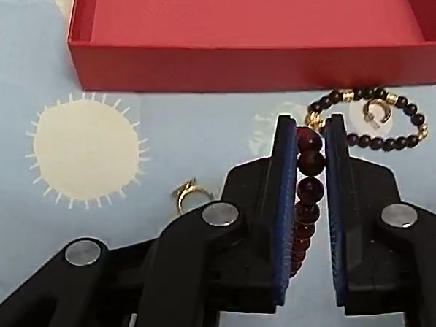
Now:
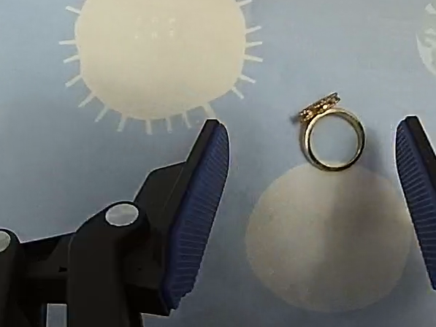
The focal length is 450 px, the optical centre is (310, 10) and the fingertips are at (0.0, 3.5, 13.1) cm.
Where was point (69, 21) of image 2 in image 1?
[29, 142]
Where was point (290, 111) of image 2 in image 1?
[169, 190]
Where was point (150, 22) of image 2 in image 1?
[79, 141]
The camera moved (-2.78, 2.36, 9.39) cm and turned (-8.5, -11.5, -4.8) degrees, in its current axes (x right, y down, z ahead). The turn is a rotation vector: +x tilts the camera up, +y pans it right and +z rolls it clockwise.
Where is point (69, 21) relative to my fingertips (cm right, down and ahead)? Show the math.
Same point in image 1: (29, 142)
Lens distortion: too large to triangulate
Depth ≈ 14.2 cm
Right of the camera ≈ -8.4 cm
Down from the camera ≈ 0.4 cm
From the fingertips = (right, down, depth) − fingertips = (-8.4, 0.4, 14.2) − (0.0, 3.5, 13.1) = (-8.4, -3.1, 1.1) cm
Between the fingers? no
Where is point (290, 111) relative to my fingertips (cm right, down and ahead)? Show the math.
Same point in image 1: (169, 190)
Lens distortion: too large to triangulate
Depth ≈ 14.0 cm
Right of the camera = (x − centre x) × depth ÷ focal length = (290 − 310) × 14.0 ÷ 450 = -0.6 cm
Down from the camera = (y − centre y) × depth ÷ focal length = (111 − 10) × 14.0 ÷ 450 = 3.1 cm
From the fingertips = (right, down, depth) − fingertips = (-0.6, 3.1, 14.0) − (0.0, 3.5, 13.1) = (-0.6, -0.4, 0.9) cm
Between the fingers? maybe
